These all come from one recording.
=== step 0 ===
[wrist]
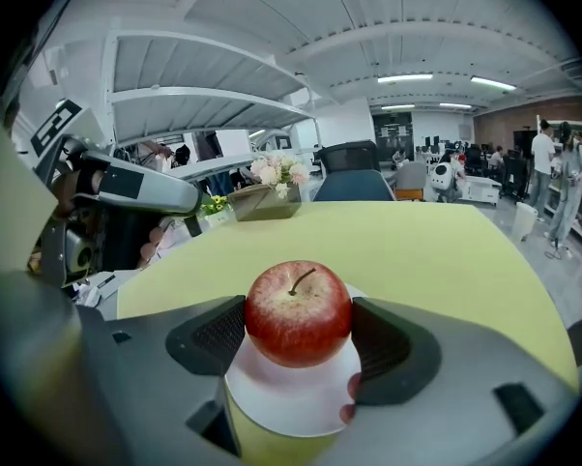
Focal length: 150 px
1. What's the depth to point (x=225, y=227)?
It's about 0.466 meters away.
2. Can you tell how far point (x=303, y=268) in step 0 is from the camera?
I'd say 0.097 meters.
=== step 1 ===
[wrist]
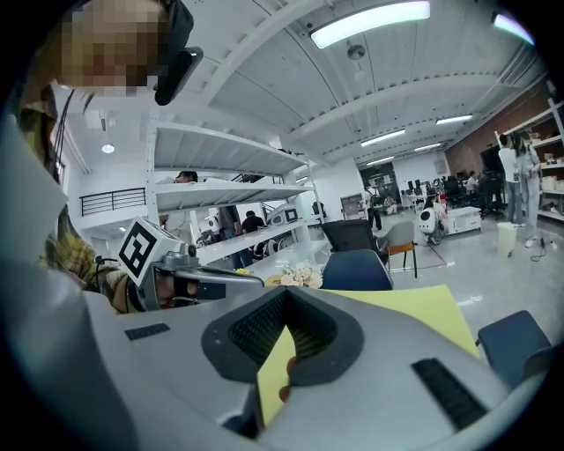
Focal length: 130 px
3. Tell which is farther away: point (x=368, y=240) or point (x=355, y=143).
Point (x=355, y=143) is the more distant one.
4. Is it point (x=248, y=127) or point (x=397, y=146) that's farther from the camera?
It's point (x=397, y=146).
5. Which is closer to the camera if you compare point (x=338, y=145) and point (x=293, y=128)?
Point (x=293, y=128) is closest.
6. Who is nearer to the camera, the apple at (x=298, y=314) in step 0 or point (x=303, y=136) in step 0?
Pretty sure it's the apple at (x=298, y=314) in step 0.
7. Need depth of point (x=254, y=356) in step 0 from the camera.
0.109 meters.
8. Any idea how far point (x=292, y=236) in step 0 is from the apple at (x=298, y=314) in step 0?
Best guess: 0.249 meters.
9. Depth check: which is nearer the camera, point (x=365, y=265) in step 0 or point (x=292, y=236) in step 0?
That's point (x=365, y=265) in step 0.
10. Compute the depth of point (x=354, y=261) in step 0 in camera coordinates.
I'd say 0.209 meters.
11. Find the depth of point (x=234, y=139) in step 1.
Approximately 0.960 meters.
